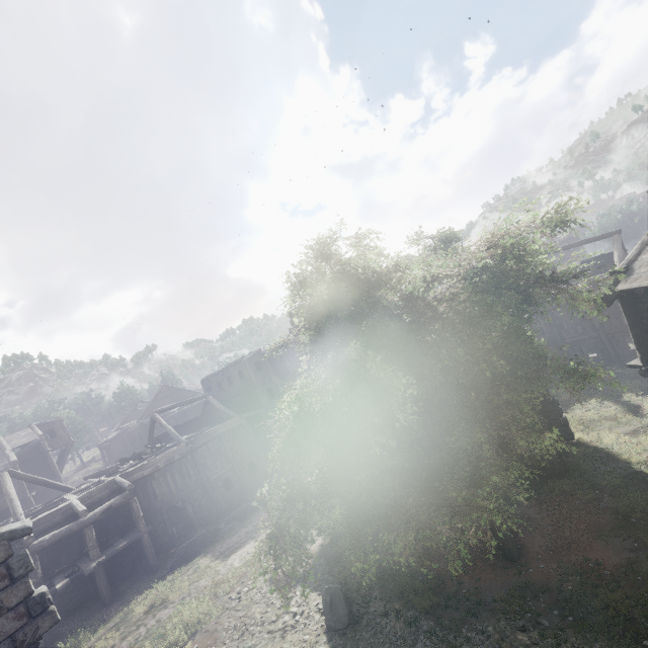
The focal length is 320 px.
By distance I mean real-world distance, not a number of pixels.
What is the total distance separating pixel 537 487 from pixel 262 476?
20.1m

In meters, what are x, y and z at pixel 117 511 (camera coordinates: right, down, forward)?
(-12.65, 11.53, 19.89)

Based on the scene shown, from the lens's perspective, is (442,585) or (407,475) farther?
(442,585)

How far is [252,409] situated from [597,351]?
2777cm

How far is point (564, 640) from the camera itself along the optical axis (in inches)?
292

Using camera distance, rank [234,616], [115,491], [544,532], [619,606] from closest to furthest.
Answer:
[619,606]
[544,532]
[234,616]
[115,491]

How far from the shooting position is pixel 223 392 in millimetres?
33312

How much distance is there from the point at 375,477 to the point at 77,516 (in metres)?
20.6

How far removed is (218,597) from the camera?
1362 centimetres

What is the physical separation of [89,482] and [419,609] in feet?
87.7

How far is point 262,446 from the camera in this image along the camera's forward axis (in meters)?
34.9

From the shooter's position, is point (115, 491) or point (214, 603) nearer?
point (214, 603)

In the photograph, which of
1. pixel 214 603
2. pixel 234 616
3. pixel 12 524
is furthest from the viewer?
pixel 214 603

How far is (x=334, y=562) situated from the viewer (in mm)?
13062

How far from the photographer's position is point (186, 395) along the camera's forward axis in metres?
43.6

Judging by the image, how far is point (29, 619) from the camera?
21.4 feet

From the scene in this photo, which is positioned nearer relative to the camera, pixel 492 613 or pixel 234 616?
pixel 492 613

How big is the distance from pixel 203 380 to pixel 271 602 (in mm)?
26285

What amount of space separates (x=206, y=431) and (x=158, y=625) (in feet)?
42.2

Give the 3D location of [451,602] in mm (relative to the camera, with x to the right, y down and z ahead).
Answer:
(3677, 8071, 9375)

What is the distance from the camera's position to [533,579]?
361 inches

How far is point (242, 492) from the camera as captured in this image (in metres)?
25.1

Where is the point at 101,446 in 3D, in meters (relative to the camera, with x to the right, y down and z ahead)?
(-28.21, 15.49, 41.12)
